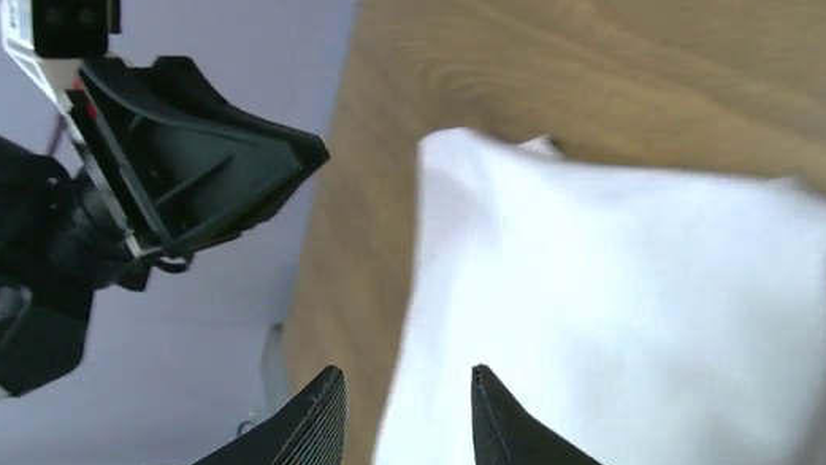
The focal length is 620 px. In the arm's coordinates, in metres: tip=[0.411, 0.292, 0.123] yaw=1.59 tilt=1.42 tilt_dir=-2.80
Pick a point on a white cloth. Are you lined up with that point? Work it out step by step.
White cloth: at (703, 327)
Where the gripper would land if it went straight down: (715, 406)
Gap right in the image ≈ 0.016 m
Gap up in the image ≈ 0.018 m
Image right, in the arm's axes = (cos(yaw), sin(yaw)) = (cos(1.59), sin(1.59)) = (-0.019, 1.000)
Image up, in the arm's axes = (-sin(yaw), cos(yaw)) = (-1.000, -0.019)
Move = gap right × image right + gap up × image up = 0.016 × (-0.019, 1.000) + 0.018 × (-1.000, -0.019) = (-0.018, 0.016) m
New position = tip + move = (0.411, 0.292) + (-0.018, 0.016) = (0.393, 0.308) m
Distance to move = √((-0.018)² + 0.016²) = 0.024 m
Lined up (within 0.02 m)? 0.024 ≥ 0.02, so no
